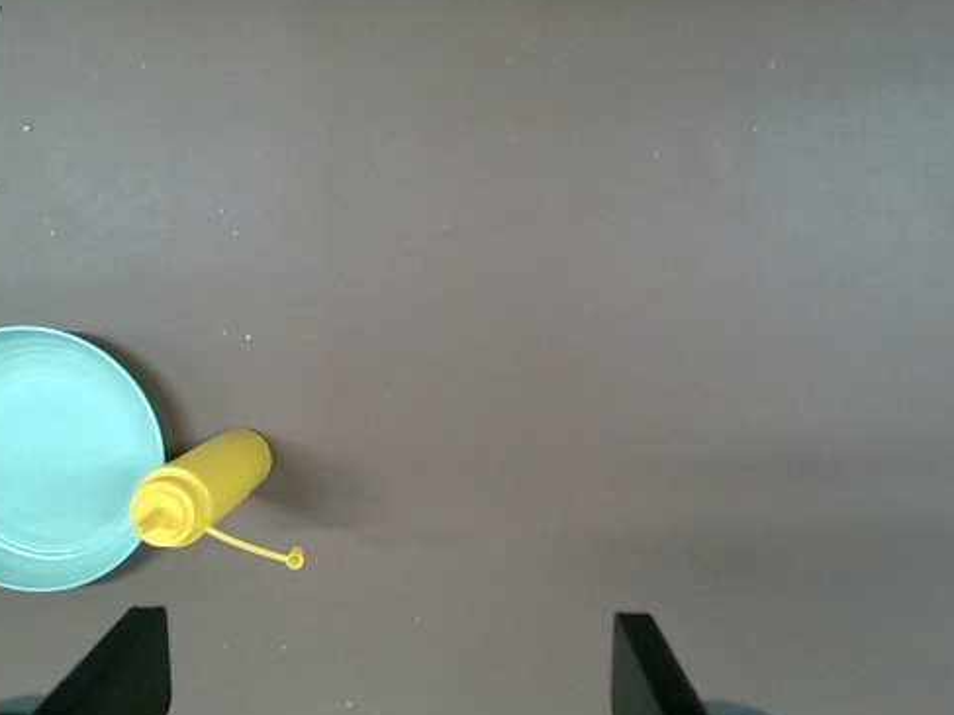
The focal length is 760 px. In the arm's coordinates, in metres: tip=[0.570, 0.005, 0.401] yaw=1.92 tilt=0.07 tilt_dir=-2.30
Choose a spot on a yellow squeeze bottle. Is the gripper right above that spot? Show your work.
Yellow squeeze bottle: pixel (200, 486)
Going straight down, the gripper lands at: (445, 404)
Gap right in the image ≈ -0.137 m
Gap up in the image ≈ -0.029 m
Image right, in the arm's axes = (cos(yaw), sin(yaw)) = (cos(1.92), sin(1.92)) = (-0.342, 0.940)
Image up, in the arm's axes = (-sin(yaw), cos(yaw)) = (-0.940, -0.342)
Move = gap right × image right + gap up × image up = -0.137 × (-0.342, 0.940) + (-0.029) × (-0.940, -0.342) = (0.074, -0.119) m
Goal = tip + move = (0.570, 0.005) + (0.074, -0.119) = (0.644, -0.114) m
Distance to move = √(0.074² + (-0.119)²) = 0.140 m
Lined up (within 0.02 m)? 0.140 ≥ 0.02, so no
